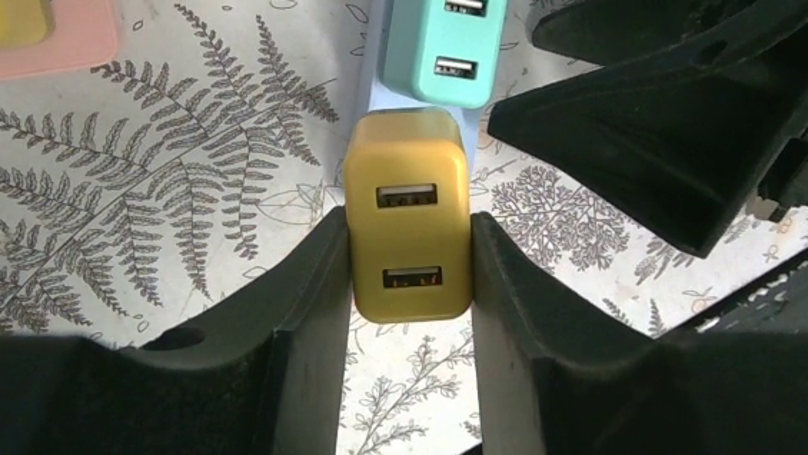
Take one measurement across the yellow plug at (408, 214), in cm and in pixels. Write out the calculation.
Physical size ≈ 2.5 cm
Endpoints: (348, 219), (469, 211)
Apparent size = sqrt((469 - 348)^2 + (219 - 211)^2) = 121 px
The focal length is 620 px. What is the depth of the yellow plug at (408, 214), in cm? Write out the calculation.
Depth = focal length * physical size / apparent size = 620 * 2.5 / 121 = 12.8 cm
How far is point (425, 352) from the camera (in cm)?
27.4
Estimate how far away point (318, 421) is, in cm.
9.8
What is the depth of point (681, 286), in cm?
31.1
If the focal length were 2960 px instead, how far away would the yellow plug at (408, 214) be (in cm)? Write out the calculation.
Depth = focal length * physical size / apparent size = 2960 * 2.5 / 121 = 61.2 cm
